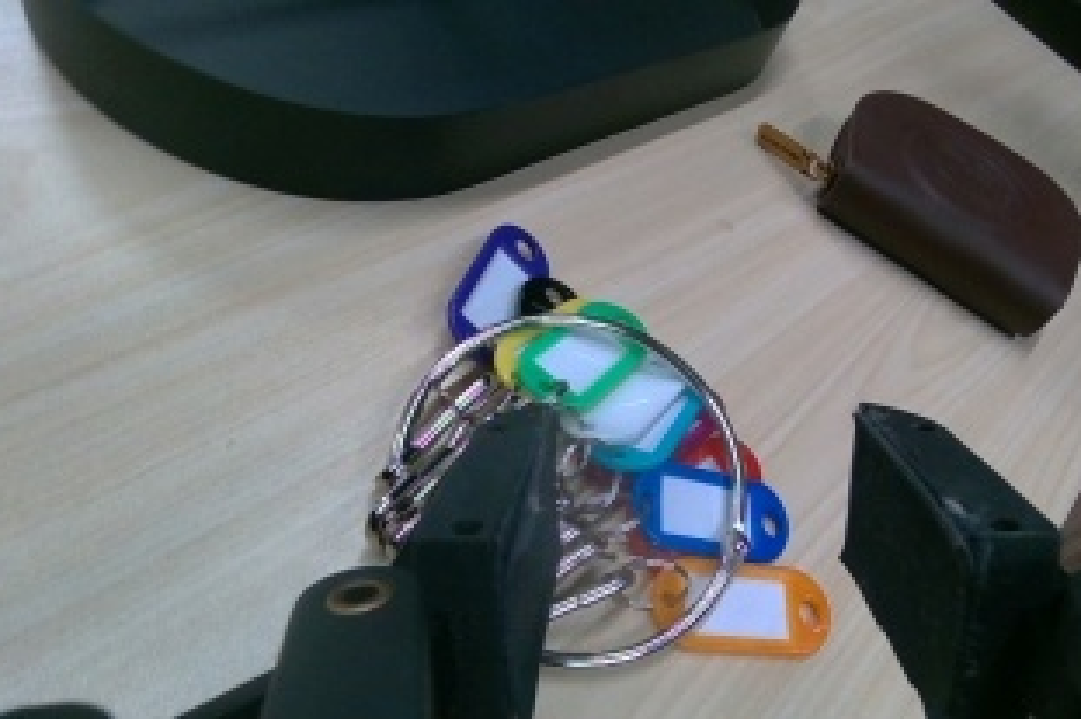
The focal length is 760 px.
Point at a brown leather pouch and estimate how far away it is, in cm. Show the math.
Pixel: (933, 192)
Opposite edges: (839, 132), (1073, 283)
Span in the image = sqrt((1073 - 839)^2 + (283 - 132)^2) = 278 px
Actual span: about 10.5 cm
Distance = focal length * actual span / span in the image = 760 * 10.5 / 278 = 28.7 cm
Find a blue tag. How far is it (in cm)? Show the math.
Pixel: (512, 262)
Opposite edges: (469, 268), (516, 304)
Span in the image = sqrt((516 - 469)^2 + (304 - 268)^2) = 59 px
Actual span: about 1.5 cm
Distance = focal length * actual span / span in the image = 760 * 1.5 / 59 = 19.3 cm
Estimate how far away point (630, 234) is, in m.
0.24
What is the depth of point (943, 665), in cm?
7.6
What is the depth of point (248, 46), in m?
0.23
